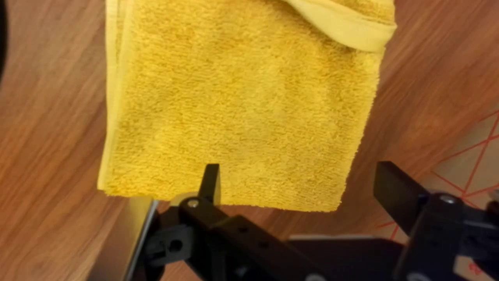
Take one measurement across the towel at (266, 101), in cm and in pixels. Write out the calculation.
Real size ~ 19.4 cm
Edge pixels: (106, 94), (371, 107)
Size in pixels = sqrt((371 - 106)**2 + (107 - 94)**2) = 265 px
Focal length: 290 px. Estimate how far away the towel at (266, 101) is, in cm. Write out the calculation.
Depth = focal length * real size / size in pixels = 290 * 19.4 / 265 = 21.2 cm
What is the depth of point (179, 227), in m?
0.11
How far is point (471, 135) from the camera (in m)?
0.24
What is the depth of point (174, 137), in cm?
21.2
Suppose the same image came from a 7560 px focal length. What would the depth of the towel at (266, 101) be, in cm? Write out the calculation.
Depth = focal length * real size / size in pixels = 7560 * 19.4 / 265 = 553.4 cm
